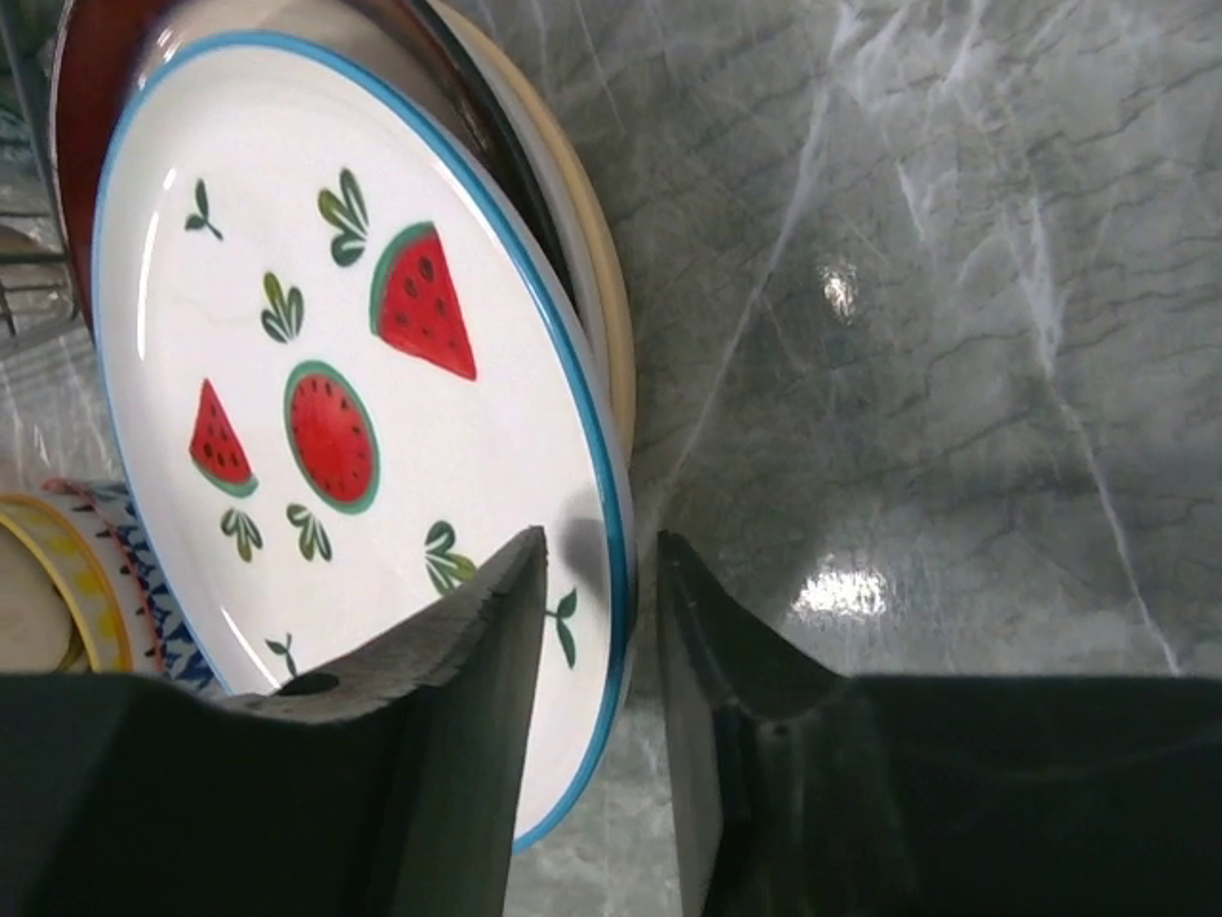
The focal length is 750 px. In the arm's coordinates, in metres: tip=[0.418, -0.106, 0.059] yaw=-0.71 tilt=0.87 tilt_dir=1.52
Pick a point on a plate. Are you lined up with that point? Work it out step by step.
Plate: pixel (327, 383)
Going straight down, the gripper lands at: (598, 547)
Gap right in the image: about -0.087 m
Gap up in the image: about 0.026 m
Image right, in the arm's axes = (cos(yaw), sin(yaw)) = (cos(-0.71), sin(-0.71)) = (0.758, -0.652)
Image up, in the arm's axes = (-sin(yaw), cos(yaw)) = (0.652, 0.758)
Move = gap right * image right + gap up * image up = -0.087 * (0.758, -0.652) + 0.026 * (0.652, 0.758) = (-0.049, 0.076) m
Target = tip + move = (0.418, -0.106) + (-0.049, 0.076) = (0.369, -0.030) m
Length of the move = sqrt((-0.049)^2 + 0.076^2) = 0.090 m
Lined up (within 0.02 m)? 0.090 >= 0.02, so no
